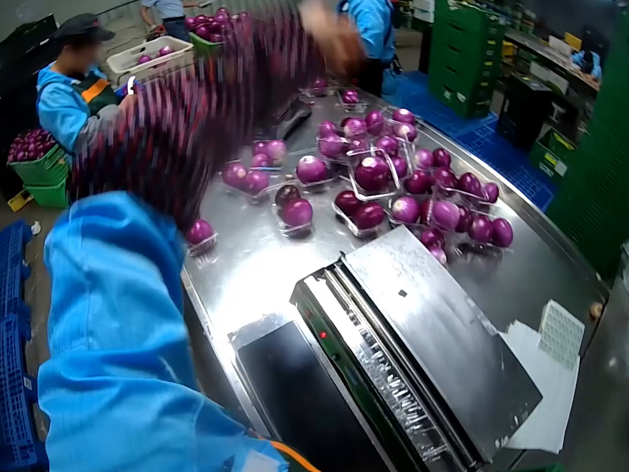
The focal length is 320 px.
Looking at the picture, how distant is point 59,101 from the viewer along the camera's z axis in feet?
2.791

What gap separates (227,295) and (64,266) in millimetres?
630

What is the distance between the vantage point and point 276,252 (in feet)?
2.886

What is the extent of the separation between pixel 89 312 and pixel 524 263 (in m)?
1.023

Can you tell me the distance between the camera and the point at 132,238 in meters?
0.178

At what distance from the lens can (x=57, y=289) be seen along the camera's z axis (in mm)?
141

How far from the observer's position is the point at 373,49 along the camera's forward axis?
1252mm

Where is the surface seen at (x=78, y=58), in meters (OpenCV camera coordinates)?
(-0.936, -0.766, 0.883)

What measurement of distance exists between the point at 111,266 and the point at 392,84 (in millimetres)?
1705

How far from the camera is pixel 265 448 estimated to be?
0.163m

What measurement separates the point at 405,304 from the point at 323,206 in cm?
49.8

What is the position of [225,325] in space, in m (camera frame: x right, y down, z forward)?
(-0.201, 0.209, 0.692)

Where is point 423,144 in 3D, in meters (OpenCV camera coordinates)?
(0.467, -0.370, 1.227)

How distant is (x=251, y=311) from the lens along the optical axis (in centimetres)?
72.5

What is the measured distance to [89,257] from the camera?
15.4 cm

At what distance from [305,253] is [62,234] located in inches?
29.22

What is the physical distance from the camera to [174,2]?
2.957m
